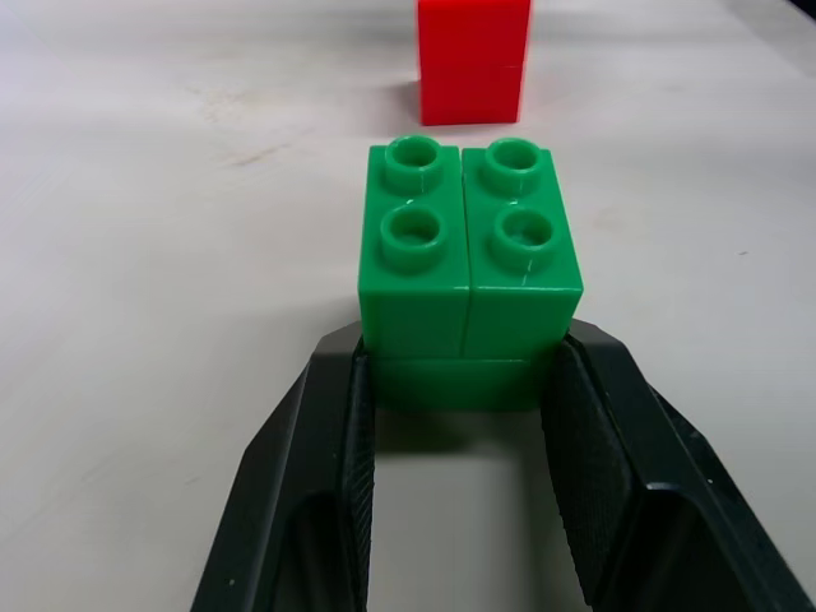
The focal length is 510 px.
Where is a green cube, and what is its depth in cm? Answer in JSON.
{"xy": [415, 270], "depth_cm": 7.5}
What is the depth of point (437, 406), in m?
0.095
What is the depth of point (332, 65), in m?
0.194
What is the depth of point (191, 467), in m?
0.093
